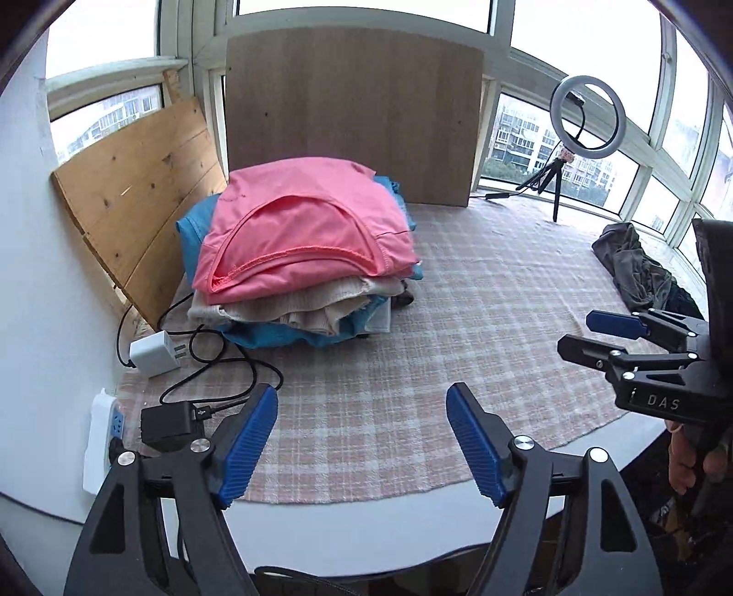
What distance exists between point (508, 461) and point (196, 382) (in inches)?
12.98

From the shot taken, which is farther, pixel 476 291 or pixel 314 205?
pixel 476 291

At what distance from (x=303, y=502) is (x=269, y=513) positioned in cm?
3.6

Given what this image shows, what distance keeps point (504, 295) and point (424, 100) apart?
429 mm

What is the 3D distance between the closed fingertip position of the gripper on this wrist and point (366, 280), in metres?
0.152

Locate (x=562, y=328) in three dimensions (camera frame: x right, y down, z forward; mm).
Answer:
(331, 32, 379)

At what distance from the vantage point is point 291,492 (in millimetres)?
223

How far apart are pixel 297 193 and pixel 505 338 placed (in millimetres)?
336

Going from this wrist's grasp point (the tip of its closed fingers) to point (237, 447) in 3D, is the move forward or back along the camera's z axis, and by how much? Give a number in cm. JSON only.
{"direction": "back", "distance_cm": 5.6}

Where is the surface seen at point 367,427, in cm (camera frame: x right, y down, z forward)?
(0.5, 12.2, 27.6)

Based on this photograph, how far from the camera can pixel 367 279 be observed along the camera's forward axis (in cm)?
26.9

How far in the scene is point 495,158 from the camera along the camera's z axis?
2.248ft

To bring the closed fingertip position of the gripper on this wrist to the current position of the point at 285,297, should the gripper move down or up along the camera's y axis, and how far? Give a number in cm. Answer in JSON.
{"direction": "up", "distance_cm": 4.7}

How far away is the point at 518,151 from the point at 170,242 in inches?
36.26

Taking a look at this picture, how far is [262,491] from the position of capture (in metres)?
0.220

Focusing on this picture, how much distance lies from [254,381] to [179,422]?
10.1cm

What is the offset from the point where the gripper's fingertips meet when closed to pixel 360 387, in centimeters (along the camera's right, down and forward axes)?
(-0.1, 5.2, 17.6)

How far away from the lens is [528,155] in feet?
2.194

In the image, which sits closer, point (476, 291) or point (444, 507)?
point (444, 507)

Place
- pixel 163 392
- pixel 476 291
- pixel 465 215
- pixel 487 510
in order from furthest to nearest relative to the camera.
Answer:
pixel 465 215
pixel 476 291
pixel 163 392
pixel 487 510

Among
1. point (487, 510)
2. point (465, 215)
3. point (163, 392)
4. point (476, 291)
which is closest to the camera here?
point (487, 510)

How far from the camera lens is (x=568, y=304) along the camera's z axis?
1.376 feet

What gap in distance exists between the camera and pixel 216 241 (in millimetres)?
275

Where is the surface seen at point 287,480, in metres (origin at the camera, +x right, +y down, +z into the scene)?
(-0.072, 0.166, 0.231)

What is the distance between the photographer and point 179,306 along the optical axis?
362 millimetres

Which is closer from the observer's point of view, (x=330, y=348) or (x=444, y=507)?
(x=444, y=507)

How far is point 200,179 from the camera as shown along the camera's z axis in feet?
1.543
